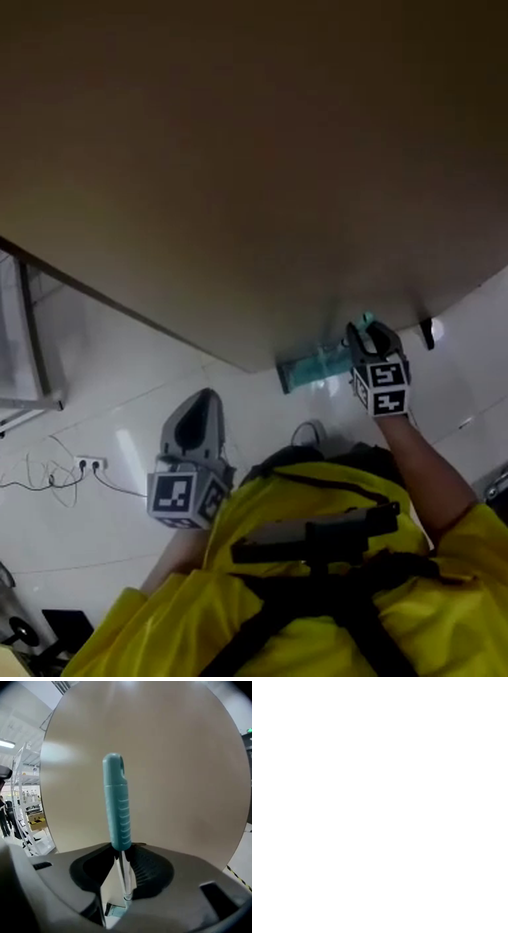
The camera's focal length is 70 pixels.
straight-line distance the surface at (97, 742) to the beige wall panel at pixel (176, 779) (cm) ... 19.2
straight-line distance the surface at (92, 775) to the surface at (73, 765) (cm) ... 6.9
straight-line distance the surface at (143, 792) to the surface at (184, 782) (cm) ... 9.3
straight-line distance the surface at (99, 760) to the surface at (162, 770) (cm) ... 13.4
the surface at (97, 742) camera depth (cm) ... 13.3
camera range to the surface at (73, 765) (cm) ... 15.0
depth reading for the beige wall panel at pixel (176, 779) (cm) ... 13.1
